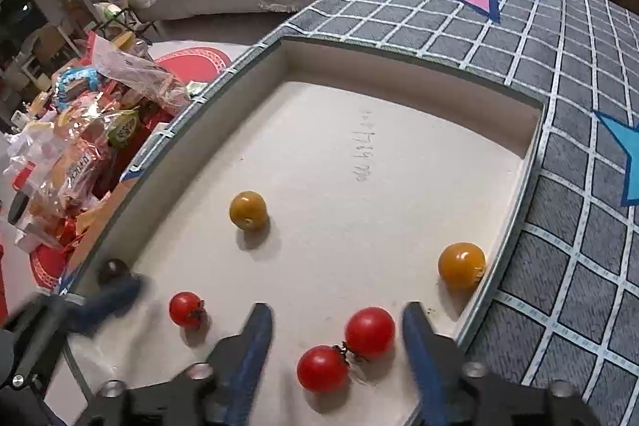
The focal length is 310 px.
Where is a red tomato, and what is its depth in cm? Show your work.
Location: (370, 329)
Edges: (348, 321), (391, 343)
Apparent size = sqrt((391 - 348)^2 + (343 - 321)^2) = 48 px
Physical size ≈ 2.0 cm
Depth = focal length * physical size / apparent size = 310 * 2.0 / 48 = 12.9 cm
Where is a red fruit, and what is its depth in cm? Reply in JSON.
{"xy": [322, 368], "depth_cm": 12.1}
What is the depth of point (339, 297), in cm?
15.2
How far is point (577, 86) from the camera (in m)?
0.183
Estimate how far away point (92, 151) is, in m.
0.433
